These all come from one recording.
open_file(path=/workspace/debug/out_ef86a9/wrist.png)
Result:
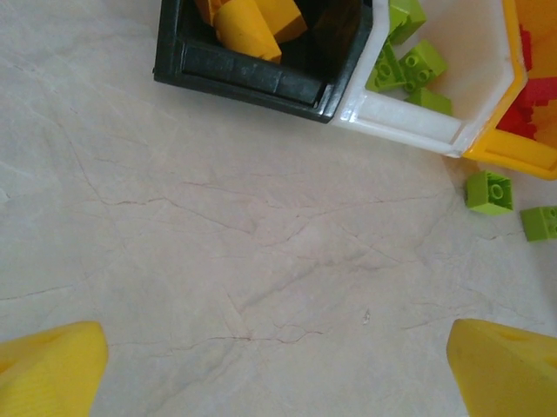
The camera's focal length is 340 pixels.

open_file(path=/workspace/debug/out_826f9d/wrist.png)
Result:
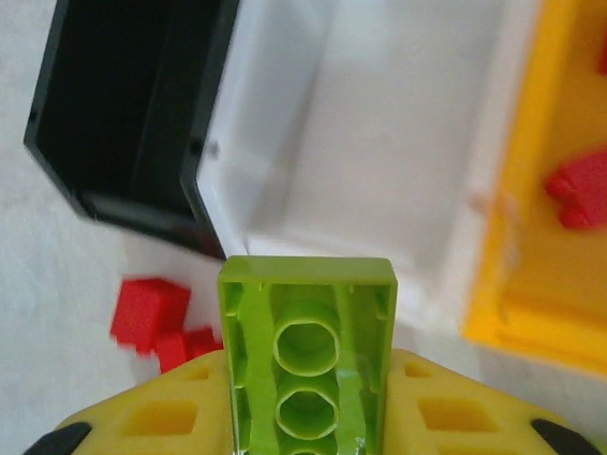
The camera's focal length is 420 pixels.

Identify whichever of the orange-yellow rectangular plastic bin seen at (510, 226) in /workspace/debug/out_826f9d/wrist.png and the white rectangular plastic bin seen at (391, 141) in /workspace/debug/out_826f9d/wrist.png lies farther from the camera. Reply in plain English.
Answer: Comparing how far the orange-yellow rectangular plastic bin seen at (510, 226) in /workspace/debug/out_826f9d/wrist.png and the white rectangular plastic bin seen at (391, 141) in /workspace/debug/out_826f9d/wrist.png are from the camera, the farther is the white rectangular plastic bin.
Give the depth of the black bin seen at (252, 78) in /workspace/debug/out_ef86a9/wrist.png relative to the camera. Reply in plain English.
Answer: The camera sees the black bin seen at (252, 78) in /workspace/debug/out_ef86a9/wrist.png at a depth of 21.6 centimetres.
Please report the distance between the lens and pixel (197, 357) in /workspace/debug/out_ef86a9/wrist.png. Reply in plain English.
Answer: Seen from the camera, pixel (197, 357) in /workspace/debug/out_ef86a9/wrist.png lies at a depth of 20.1 centimetres.
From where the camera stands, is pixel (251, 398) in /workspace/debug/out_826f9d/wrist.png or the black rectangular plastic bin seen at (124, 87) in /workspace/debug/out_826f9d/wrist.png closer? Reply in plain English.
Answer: Comparing pixel (251, 398) in /workspace/debug/out_826f9d/wrist.png with the black rectangular plastic bin seen at (124, 87) in /workspace/debug/out_826f9d/wrist.png, the nearer to the camera is pixel (251, 398) in /workspace/debug/out_826f9d/wrist.png.
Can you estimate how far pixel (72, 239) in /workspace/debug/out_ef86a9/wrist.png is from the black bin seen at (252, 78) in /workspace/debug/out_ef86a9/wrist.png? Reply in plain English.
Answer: The black bin seen at (252, 78) in /workspace/debug/out_ef86a9/wrist.png and pixel (72, 239) in /workspace/debug/out_ef86a9/wrist.png sit about 14.4 centimetres from each other.
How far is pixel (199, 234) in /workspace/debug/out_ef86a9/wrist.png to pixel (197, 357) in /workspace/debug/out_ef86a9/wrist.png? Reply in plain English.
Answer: Between pixel (199, 234) in /workspace/debug/out_ef86a9/wrist.png and pixel (197, 357) in /workspace/debug/out_ef86a9/wrist.png, the distance is 7.3 centimetres.
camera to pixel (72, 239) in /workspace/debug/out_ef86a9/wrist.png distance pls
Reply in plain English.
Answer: The range from the camera to pixel (72, 239) in /workspace/debug/out_ef86a9/wrist.png is 19.2 centimetres.
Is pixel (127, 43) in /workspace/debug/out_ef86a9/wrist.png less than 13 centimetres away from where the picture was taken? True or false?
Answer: False.
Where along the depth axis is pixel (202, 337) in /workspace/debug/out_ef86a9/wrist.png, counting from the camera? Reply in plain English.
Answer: Pixel (202, 337) in /workspace/debug/out_ef86a9/wrist.png lies at roughly 20.5 centimetres from the camera.
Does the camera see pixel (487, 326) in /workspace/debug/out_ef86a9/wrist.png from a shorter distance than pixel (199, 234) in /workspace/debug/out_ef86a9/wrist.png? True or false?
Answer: True.
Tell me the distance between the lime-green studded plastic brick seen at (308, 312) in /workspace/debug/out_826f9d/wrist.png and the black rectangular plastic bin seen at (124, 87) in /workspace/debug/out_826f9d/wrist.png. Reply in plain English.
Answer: The real-world distance between the lime-green studded plastic brick seen at (308, 312) in /workspace/debug/out_826f9d/wrist.png and the black rectangular plastic bin seen at (124, 87) in /workspace/debug/out_826f9d/wrist.png is approximately 25.8 centimetres.
